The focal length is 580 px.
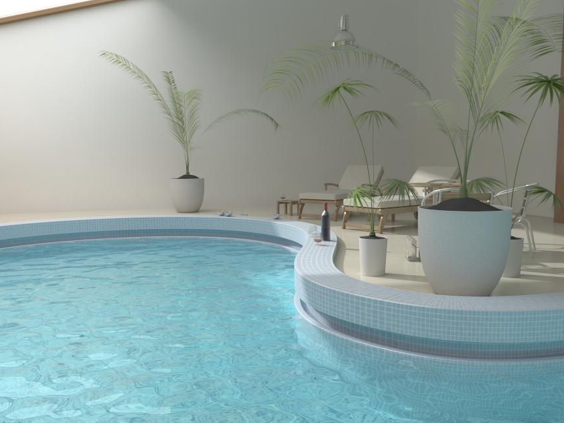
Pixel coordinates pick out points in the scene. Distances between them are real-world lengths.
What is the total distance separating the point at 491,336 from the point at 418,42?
10.7 meters

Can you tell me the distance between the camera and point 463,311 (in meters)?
3.61

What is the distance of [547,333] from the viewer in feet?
11.9

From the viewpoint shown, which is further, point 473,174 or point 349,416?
point 473,174

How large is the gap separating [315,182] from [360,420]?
33.1ft

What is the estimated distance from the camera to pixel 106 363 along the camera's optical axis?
3.61 m

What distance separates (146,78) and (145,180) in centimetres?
212

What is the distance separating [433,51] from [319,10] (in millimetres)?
2584

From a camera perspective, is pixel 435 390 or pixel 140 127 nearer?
pixel 435 390

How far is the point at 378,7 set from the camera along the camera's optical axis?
12.8m

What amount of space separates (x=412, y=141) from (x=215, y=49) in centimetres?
490

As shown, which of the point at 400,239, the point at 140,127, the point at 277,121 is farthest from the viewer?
the point at 277,121

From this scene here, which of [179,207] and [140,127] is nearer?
[179,207]

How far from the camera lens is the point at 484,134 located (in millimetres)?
11003

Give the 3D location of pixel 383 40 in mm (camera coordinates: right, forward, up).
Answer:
(2235, 12940, 3778)

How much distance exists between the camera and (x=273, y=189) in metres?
12.5

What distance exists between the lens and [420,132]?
13204mm

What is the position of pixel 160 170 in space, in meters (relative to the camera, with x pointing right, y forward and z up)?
(-2.47, 11.77, 0.85)

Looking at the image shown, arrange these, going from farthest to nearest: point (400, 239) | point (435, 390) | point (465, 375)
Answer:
point (400, 239), point (465, 375), point (435, 390)

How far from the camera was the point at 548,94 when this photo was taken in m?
9.43

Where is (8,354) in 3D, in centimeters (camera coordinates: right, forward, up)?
(-182, 376, -95)

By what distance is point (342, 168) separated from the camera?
12.9 meters

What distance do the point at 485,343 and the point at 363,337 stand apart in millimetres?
825
